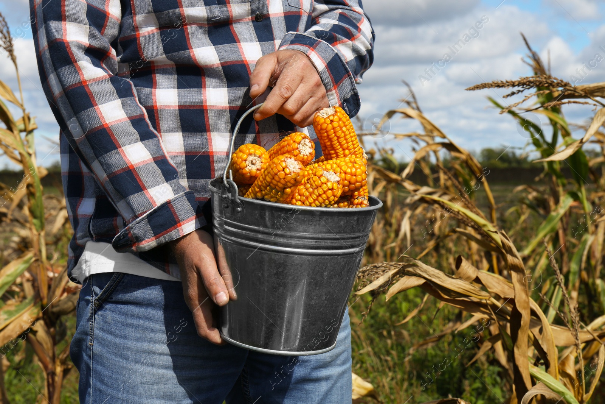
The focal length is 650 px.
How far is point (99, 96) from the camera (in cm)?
93.8
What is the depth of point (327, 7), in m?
1.21
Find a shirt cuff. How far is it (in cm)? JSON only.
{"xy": [161, 224], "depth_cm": 95.2}
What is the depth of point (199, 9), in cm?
100.9
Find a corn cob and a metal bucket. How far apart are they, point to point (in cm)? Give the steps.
Corn cob: pixel (278, 180), depth: about 90.3 cm
Metal bucket: pixel (286, 268), depth: about 93.4 cm
Difference across the image: about 12.5 cm
Depth difference = 93.4 - 90.3 = 3.1 cm
Total distance = sqrt(difference across the image^2 + depth difference^2) = sqrt(12.5^2 + 3.1^2) = 12.9 cm
